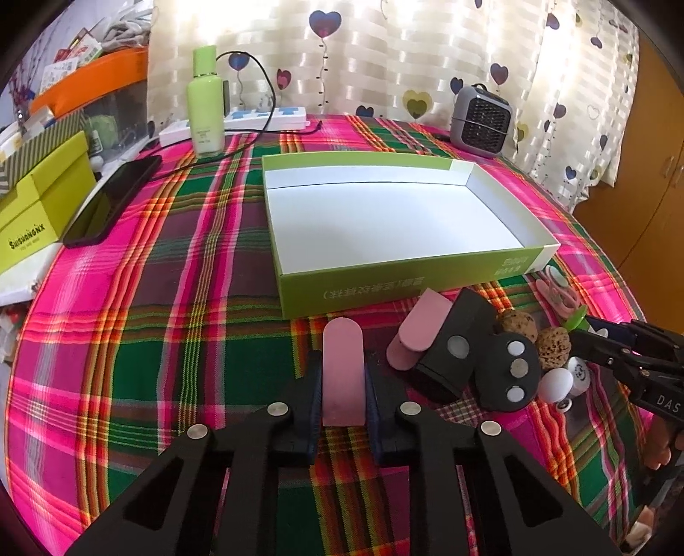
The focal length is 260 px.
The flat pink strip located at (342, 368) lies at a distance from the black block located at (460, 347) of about 5.9 cm.
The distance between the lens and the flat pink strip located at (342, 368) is 10.7 cm.
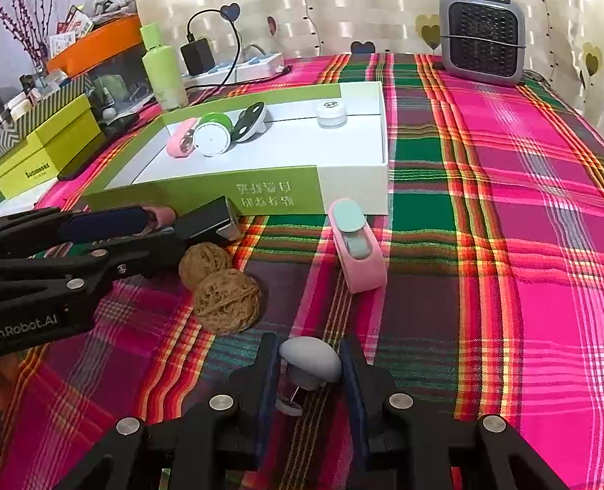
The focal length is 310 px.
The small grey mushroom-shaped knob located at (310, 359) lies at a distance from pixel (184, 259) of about 8.6 cm.
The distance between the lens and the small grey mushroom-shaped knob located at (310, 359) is 10.5 cm.
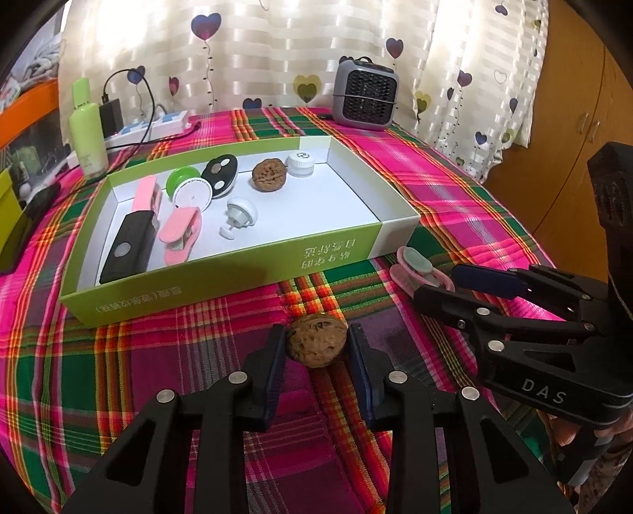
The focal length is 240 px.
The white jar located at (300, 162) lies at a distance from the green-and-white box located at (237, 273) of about 14.1 cm.
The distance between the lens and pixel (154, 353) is 10.7 cm.
